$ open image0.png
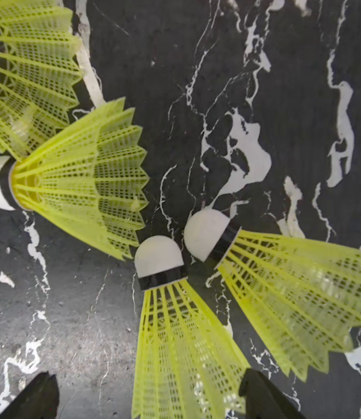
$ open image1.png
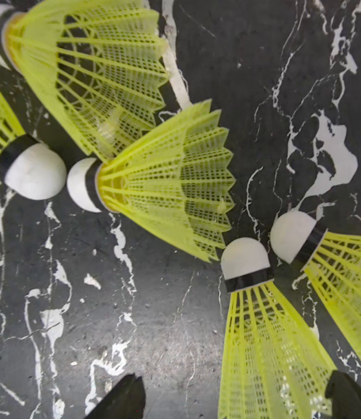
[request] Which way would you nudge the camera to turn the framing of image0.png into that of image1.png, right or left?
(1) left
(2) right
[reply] 1
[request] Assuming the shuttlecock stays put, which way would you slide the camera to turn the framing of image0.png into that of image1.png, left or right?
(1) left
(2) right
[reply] 1
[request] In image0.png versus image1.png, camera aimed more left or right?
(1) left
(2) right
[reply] 2
